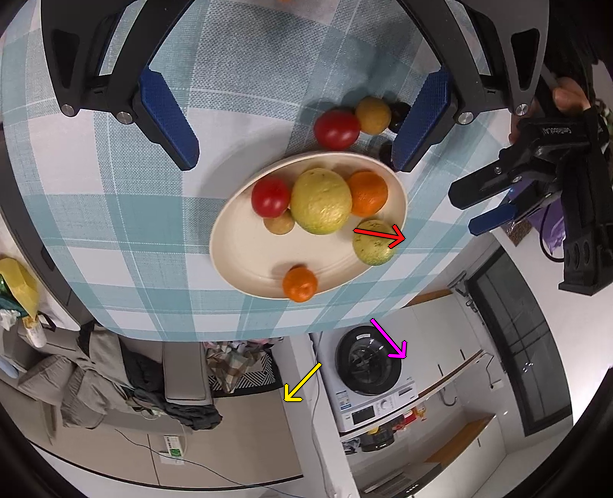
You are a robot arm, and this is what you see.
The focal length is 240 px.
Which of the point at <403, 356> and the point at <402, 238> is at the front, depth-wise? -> The point at <402, 238>.
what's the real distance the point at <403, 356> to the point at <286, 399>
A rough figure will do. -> 941 mm.
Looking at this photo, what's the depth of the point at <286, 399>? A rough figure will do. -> 1436 mm.
